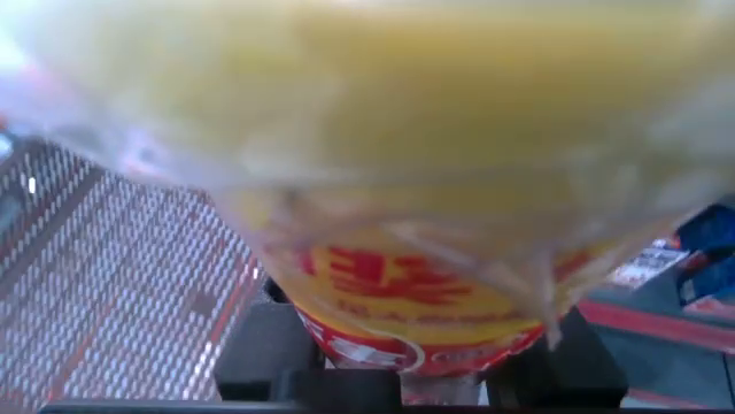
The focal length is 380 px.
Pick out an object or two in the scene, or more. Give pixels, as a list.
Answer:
- can (415,286)

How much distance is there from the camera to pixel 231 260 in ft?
1.32

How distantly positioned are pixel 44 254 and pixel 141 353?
0.17 metres

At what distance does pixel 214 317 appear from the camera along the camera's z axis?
38.0cm

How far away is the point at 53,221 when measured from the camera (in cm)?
42.3

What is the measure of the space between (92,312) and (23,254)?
10.4 centimetres

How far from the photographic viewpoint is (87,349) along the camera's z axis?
371 mm

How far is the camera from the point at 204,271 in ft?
1.31

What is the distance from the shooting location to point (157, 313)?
38.4 centimetres

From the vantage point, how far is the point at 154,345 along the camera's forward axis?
1.217 ft

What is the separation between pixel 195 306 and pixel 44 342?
6.06 inches

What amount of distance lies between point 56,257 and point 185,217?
0.14 m

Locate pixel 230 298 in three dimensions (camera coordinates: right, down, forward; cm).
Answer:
(-14.2, 8.9, 38.7)

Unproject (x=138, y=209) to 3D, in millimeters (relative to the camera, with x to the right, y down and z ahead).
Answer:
(-264, -3, 429)

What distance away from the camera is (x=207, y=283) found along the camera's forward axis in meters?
0.39
